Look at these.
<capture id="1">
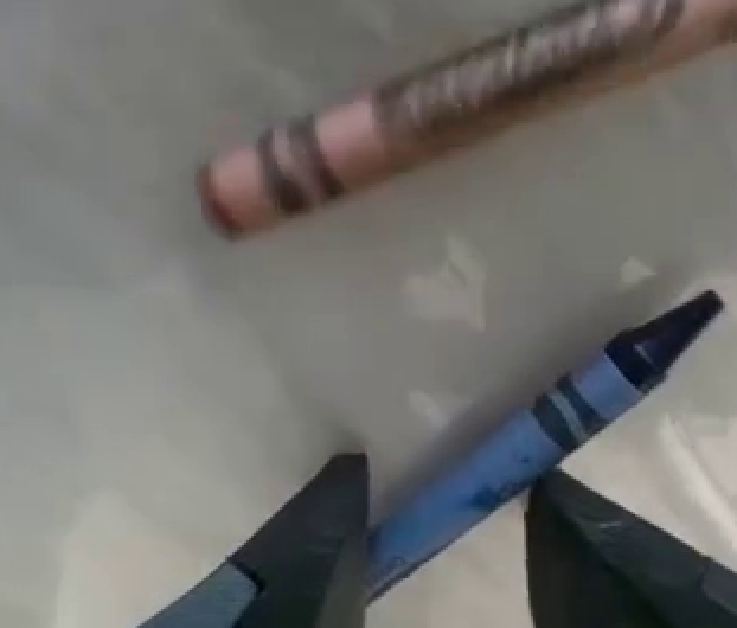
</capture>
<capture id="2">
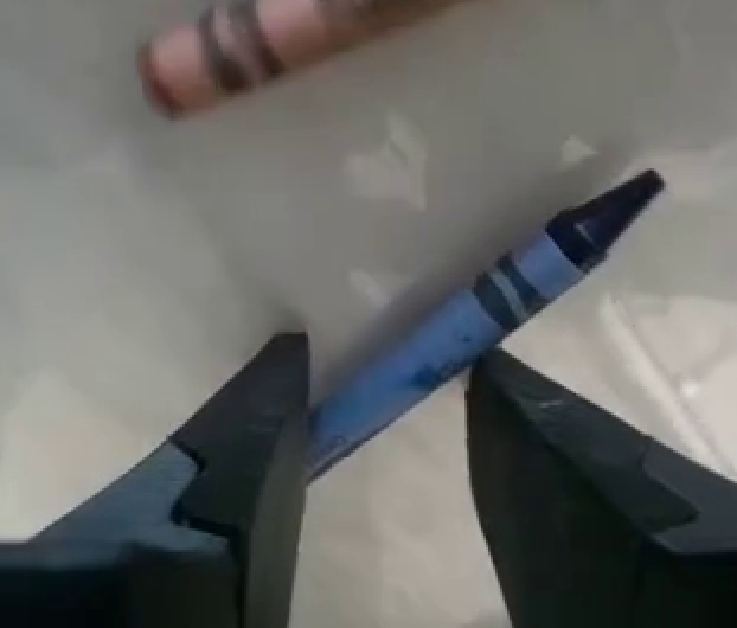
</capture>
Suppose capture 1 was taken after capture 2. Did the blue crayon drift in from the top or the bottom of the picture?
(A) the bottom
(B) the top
B

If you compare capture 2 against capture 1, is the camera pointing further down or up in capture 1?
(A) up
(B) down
A

